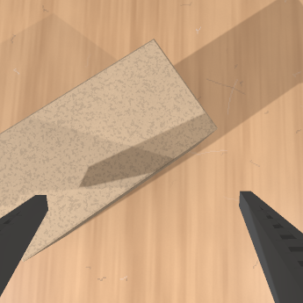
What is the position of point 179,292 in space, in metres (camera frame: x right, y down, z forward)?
(0.018, 0.087, 0.199)

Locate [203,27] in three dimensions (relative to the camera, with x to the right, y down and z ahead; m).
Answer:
(0.037, -0.087, 0.219)

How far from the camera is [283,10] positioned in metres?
0.221

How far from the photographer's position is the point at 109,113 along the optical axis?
141mm

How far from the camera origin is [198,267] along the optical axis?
201 millimetres

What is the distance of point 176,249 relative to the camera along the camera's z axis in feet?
0.663

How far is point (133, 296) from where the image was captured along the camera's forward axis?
0.199 metres

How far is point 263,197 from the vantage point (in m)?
0.206

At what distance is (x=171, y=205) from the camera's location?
0.205 m

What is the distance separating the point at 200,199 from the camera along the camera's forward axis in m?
0.206
